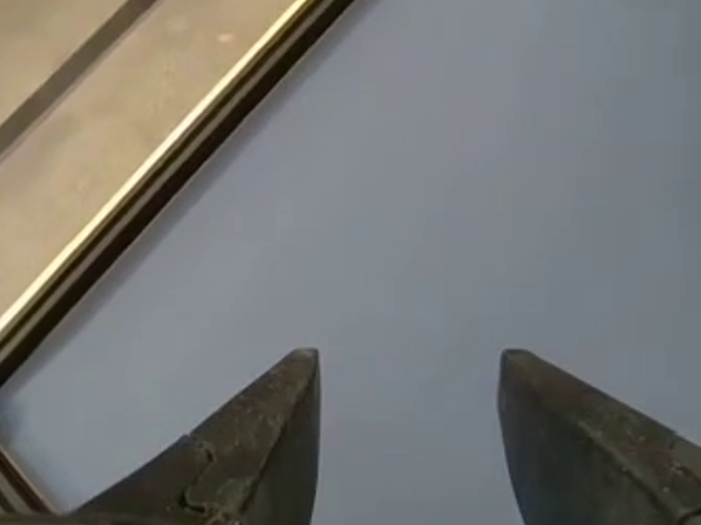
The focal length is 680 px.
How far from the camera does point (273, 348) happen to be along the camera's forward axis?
44.6cm

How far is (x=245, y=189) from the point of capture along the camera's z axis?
1.605ft

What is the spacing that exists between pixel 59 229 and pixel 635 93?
1447 mm

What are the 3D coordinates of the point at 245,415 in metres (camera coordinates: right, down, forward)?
(-0.012, 0.018, 0.081)

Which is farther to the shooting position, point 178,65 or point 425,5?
point 178,65

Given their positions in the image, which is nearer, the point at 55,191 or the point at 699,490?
the point at 699,490

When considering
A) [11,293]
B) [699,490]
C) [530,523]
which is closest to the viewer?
[699,490]

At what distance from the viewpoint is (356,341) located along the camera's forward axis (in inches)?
17.11

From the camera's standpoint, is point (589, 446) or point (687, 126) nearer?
point (589, 446)

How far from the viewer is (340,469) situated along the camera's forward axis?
0.411 m

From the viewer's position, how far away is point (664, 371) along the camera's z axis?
0.390m

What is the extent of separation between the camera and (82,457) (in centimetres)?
44.9

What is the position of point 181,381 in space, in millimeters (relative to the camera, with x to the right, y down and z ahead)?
(-113, 79, 451)

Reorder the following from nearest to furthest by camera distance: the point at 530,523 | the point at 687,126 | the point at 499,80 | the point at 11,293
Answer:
the point at 530,523, the point at 687,126, the point at 499,80, the point at 11,293

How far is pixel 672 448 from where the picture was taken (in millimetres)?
72

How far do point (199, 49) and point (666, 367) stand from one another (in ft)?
5.005

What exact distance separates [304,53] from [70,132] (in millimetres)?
1359

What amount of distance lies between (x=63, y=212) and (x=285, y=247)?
1.316 meters

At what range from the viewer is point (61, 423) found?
0.460 m

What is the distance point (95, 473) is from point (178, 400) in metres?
0.072

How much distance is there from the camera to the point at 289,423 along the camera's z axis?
0.260ft

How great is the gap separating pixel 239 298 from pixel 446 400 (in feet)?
0.508

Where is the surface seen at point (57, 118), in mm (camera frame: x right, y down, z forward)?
(-747, -368, 1715)
